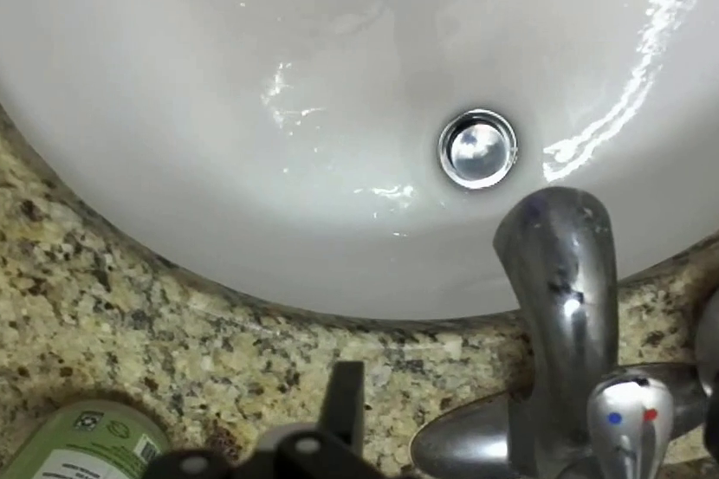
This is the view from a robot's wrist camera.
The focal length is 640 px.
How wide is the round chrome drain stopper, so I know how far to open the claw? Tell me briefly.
Probably around 0.037 metres.
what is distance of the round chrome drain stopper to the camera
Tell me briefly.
0.302 metres, roughly.
